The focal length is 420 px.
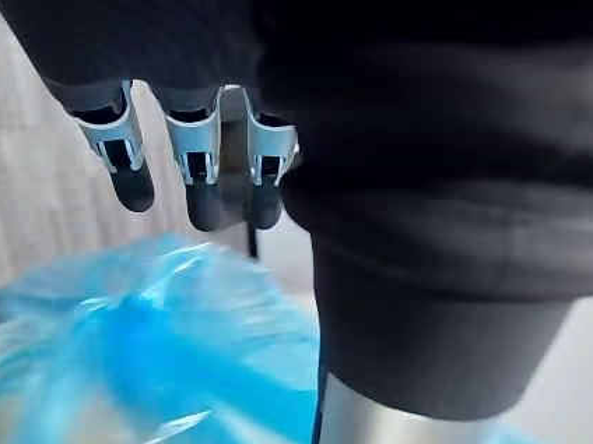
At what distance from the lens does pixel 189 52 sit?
0.233ft

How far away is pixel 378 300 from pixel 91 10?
6.2cm

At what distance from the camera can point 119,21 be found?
6.9 cm

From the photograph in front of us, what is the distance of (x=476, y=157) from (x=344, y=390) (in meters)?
0.04

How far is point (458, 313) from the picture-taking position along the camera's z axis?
0.193 feet

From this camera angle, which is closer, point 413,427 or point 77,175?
point 413,427

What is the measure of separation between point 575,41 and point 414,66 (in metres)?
0.02

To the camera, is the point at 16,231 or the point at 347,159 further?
the point at 16,231

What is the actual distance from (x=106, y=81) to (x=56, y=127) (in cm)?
83.3

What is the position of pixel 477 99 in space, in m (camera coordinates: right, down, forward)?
(0.021, -0.014, 0.052)

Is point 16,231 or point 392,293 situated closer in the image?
point 392,293

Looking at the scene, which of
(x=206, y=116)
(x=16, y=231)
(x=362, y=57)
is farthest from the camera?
(x=16, y=231)

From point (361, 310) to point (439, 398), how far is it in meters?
0.02

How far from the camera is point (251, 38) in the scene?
0.206ft

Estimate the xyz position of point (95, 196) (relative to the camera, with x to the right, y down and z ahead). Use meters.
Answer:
(-0.413, -0.051, 0.871)

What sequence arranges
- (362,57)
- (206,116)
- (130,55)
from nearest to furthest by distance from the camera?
(362,57) → (130,55) → (206,116)

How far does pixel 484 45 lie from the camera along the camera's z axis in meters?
0.05

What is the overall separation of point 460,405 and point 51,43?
91 millimetres

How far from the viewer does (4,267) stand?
0.69 m

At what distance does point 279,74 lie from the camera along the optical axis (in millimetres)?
61

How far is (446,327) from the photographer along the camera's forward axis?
5.9cm

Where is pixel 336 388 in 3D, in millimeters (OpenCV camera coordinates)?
(7, 29, 69)

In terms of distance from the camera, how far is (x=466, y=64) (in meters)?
0.05
